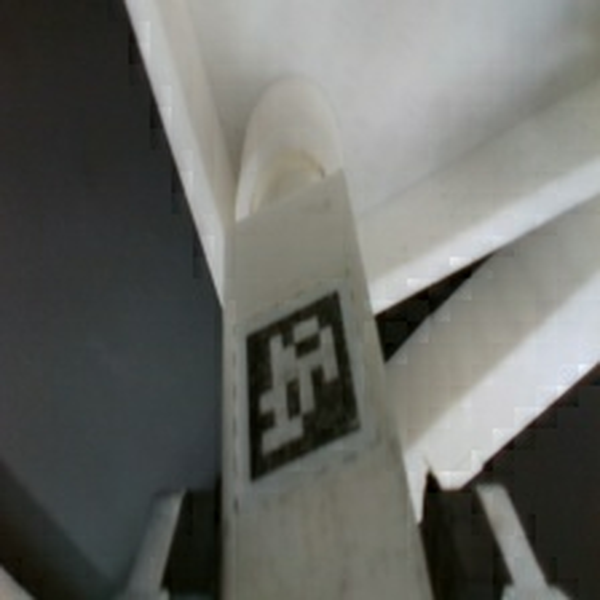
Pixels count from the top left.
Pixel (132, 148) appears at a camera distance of 14 cm.
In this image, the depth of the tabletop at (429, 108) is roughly 14 cm.
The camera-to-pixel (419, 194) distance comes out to 15 cm.
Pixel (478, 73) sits 14 cm from the camera.
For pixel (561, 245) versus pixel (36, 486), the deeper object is pixel (36, 486).
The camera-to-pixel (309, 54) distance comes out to 14 cm.
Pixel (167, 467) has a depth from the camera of 19 cm.
